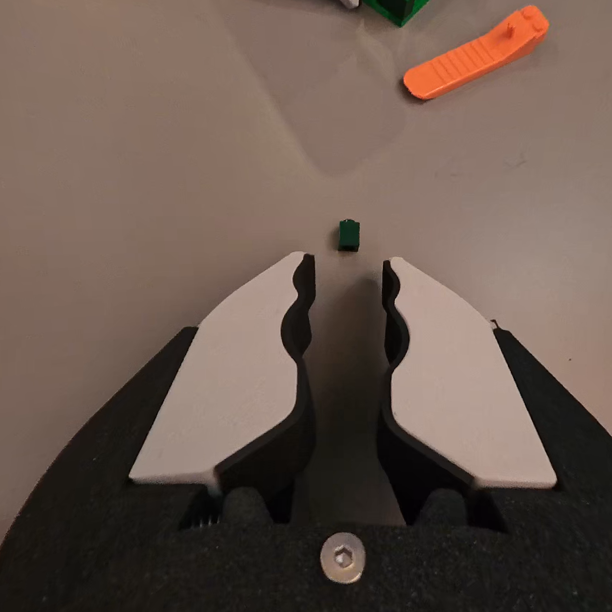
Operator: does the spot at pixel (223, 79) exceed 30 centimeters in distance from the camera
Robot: No
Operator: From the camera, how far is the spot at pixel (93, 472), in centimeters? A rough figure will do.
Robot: 7 centimeters
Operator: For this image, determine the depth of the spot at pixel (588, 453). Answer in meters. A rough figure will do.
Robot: 0.06 meters
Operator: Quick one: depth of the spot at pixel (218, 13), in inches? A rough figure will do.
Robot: 7 inches
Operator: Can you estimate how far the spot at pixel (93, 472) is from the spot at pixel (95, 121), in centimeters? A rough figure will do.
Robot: 16 centimeters
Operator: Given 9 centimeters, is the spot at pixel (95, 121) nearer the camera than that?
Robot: No
